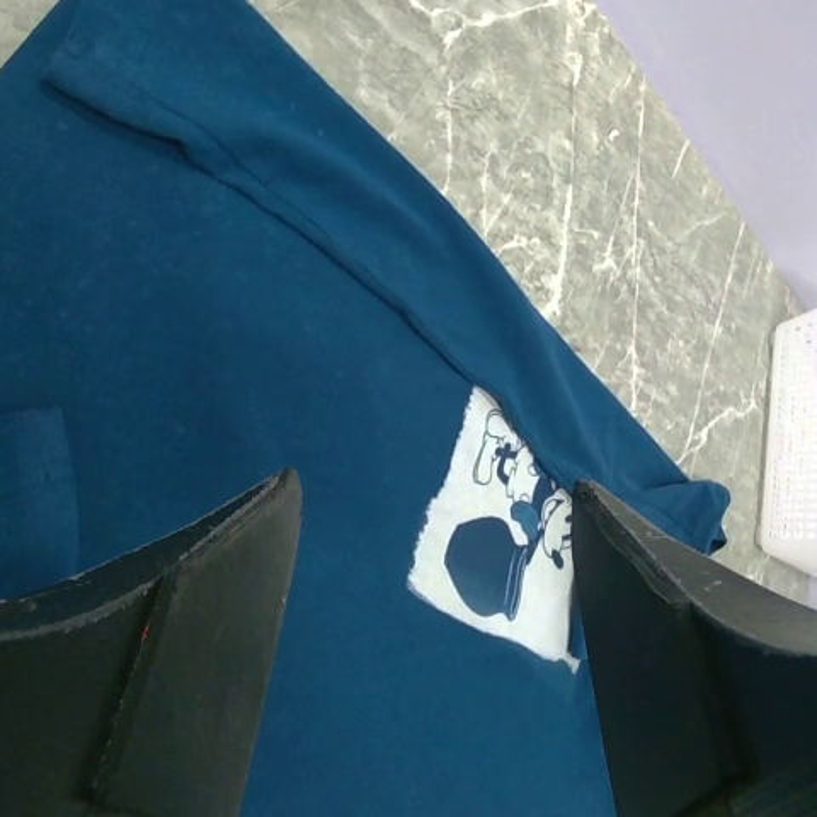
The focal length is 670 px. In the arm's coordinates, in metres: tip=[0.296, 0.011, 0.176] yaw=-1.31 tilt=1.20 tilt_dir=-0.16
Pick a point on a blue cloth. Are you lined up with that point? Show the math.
Blue cloth: at (177, 251)
Going straight down, the gripper lands at: (146, 491)
Error right in the image ≈ 0.005 m
Error up in the image ≈ 0.099 m
Image right, in the arm's axes = (cos(yaw), sin(yaw)) = (cos(-1.31), sin(-1.31)) = (0.258, -0.966)
Image up, in the arm's axes = (-sin(yaw), cos(yaw)) = (0.966, 0.258)
Move = error right × image right + error up × image up = 0.005 × (0.258, -0.966) + 0.099 × (0.966, 0.258) = (0.097, 0.021) m
Goal = tip + move = (0.296, 0.011) + (0.097, 0.021) = (0.393, 0.032) m
Distance to move = √(0.097² + 0.021²) = 0.099 m
Lined up (within 0.02 m)? 0.099 ≥ 0.02, so no
